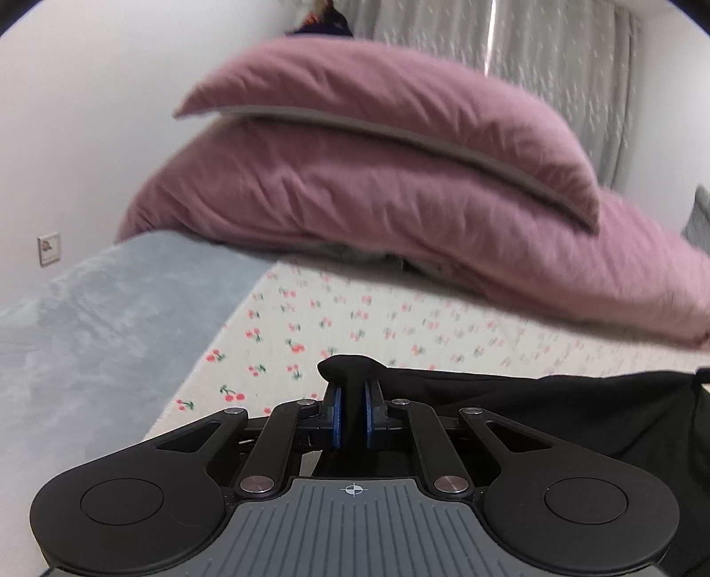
The camera sees the grey blanket at (102, 320) at a depth of 0.226 m.
By my estimate, point (569, 367) is 0.333 m from the camera.
In this image, the depth of the cherry-print bed sheet at (355, 315) is roughly 0.340 m.
Of point (472, 444) and the folded pink duvet at (400, 191), the one nearer the lens is point (472, 444).
The vector from point (569, 367) to the folded pink duvet at (400, 191) has a length of 0.299 m.
